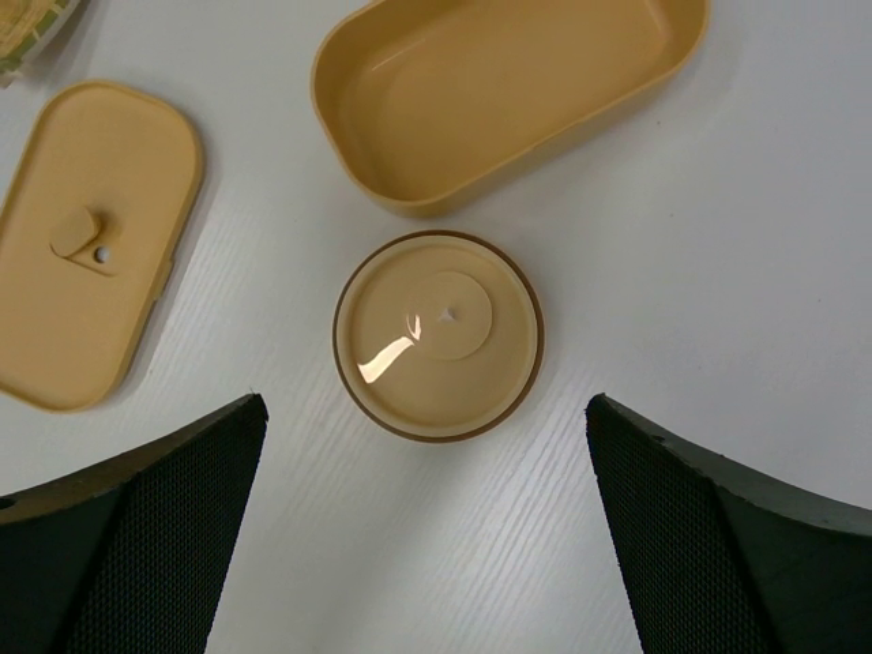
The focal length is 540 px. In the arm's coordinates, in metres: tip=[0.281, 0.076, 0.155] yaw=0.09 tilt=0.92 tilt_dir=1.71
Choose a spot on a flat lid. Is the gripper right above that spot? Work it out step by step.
Flat lid: at (96, 232)
Spot straight below the gripper: (444, 382)
Error right in the image: about -0.195 m
Error up in the image: about 0.083 m
Image right, in the arm's axes = (cos(yaw), sin(yaw)) = (cos(0.09), sin(0.09)) = (0.996, 0.090)
Image up, in the arm's axes = (-sin(yaw), cos(yaw)) = (-0.090, 0.996)
Move = error right * image right + error up * image up = -0.195 * (0.996, 0.090) + 0.083 * (-0.090, 0.996) = (-0.202, 0.065) m
New position = tip + move = (0.281, 0.076) + (-0.202, 0.065) = (0.079, 0.141) m
Length of the move = sqrt((-0.202)^2 + 0.065^2) = 0.212 m
Lined up (within 0.02 m)? 0.212 >= 0.02, so no
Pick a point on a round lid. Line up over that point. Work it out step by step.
Round lid: at (439, 334)
Spot straight below the gripper: (444, 382)
Error right in the image: about -0.003 m
Error up in the image: about 0.025 m
Image right, in the arm's axes = (cos(yaw), sin(yaw)) = (cos(0.09), sin(0.09)) = (0.996, 0.090)
Image up, in the arm's axes = (-sin(yaw), cos(yaw)) = (-0.090, 0.996)
Move = error right * image right + error up * image up = -0.003 * (0.996, 0.090) + 0.025 * (-0.090, 0.996) = (-0.005, 0.025) m
New position = tip + move = (0.281, 0.076) + (-0.005, 0.025) = (0.276, 0.101) m
Length of the move = sqrt((-0.005)^2 + 0.025^2) = 0.025 m
Lined up before the move (within 0.02 m)? 0.025 >= 0.02, so no
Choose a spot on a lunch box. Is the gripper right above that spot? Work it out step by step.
Lunch box: at (504, 96)
Spot straight below the gripper: (444, 382)
Error right in the image: about 0.032 m
Error up in the image: about 0.155 m
Image right, in the arm's axes = (cos(yaw), sin(yaw)) = (cos(0.09), sin(0.09)) = (0.996, 0.090)
Image up, in the arm's axes = (-sin(yaw), cos(yaw)) = (-0.090, 0.996)
Move = error right * image right + error up * image up = 0.032 * (0.996, 0.090) + 0.155 * (-0.090, 0.996) = (0.018, 0.157) m
New position = tip + move = (0.281, 0.076) + (0.018, 0.157) = (0.299, 0.233) m
Length of the move = sqrt(0.018^2 + 0.157^2) = 0.158 m
Lined up (within 0.02 m)? 0.158 >= 0.02, so no
